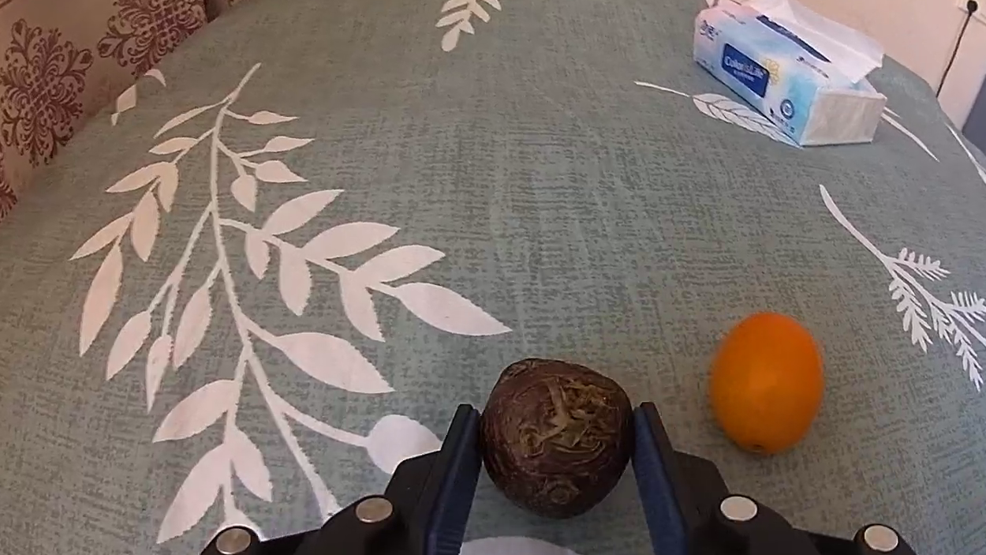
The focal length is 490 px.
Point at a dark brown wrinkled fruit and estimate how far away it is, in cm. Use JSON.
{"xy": [558, 436], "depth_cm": 10.6}
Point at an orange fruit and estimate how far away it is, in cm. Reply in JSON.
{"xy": [768, 369], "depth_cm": 12.8}
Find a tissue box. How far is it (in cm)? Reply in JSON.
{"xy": [760, 58], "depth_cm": 26.6}
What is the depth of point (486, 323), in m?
0.16
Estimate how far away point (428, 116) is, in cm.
23.5
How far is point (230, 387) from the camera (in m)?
0.13
